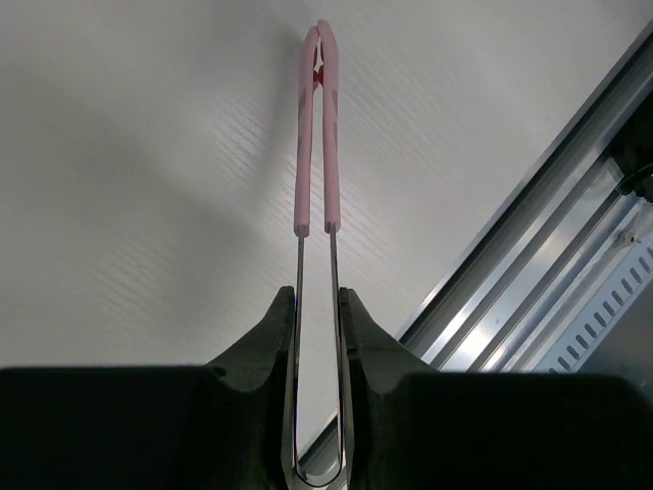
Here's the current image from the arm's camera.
Point (8,337) is at a depth of 19.2 cm.
How much farther point (215,338) is than point (281,450) from the camera: 13.7 cm.
Point (424,228) and point (215,338) are 14.0 cm apart.
The scene depth at point (385,475) is 6.2 cm.
The 3D distance between point (281,450) and point (8,337) comes to 18.1 cm.
Point (424,228) sits 24.7 cm from the camera.
